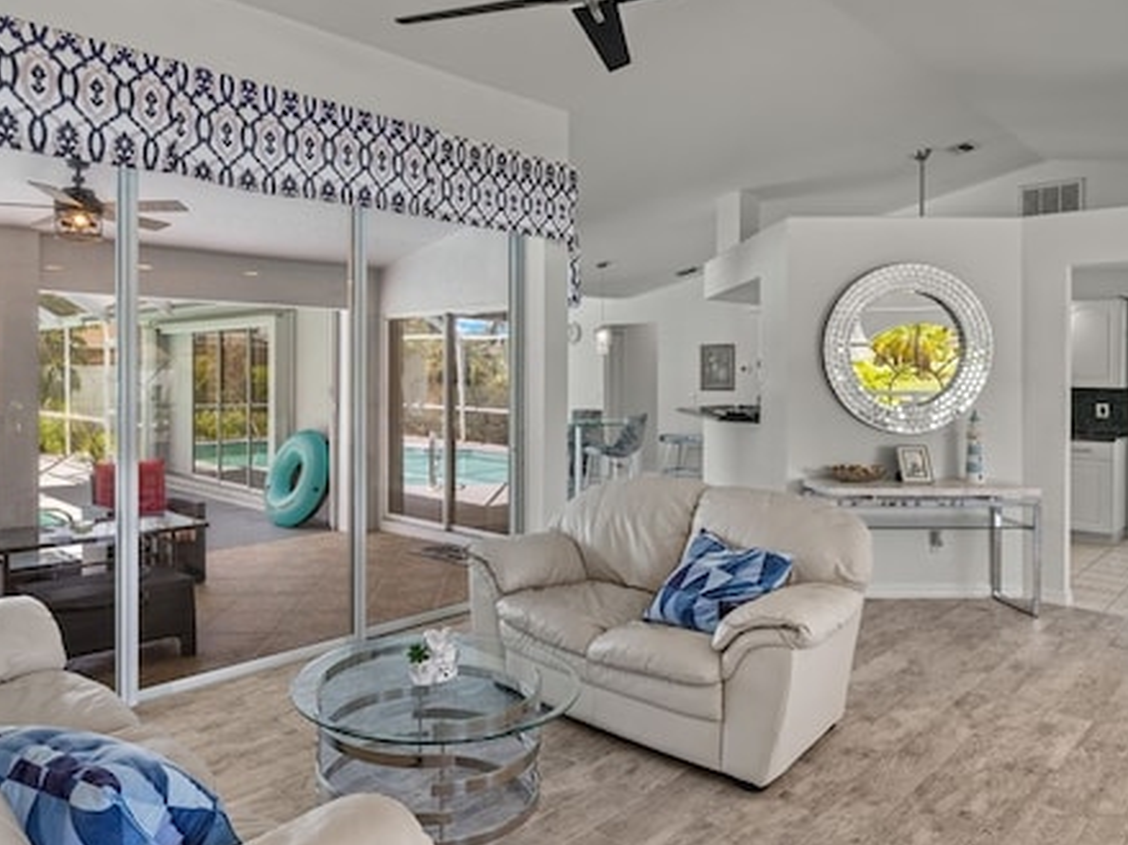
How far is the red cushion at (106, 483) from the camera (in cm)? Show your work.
Endpoints: (90, 486), (166, 486)
Physical size ≈ 32.0 cm
Apparent size = 166 - 90 = 76 px
Focal length ≈ 870 px
Depth = focal length · physical size / apparent size = 870 · 32.0 / 76 = 366.3 cm
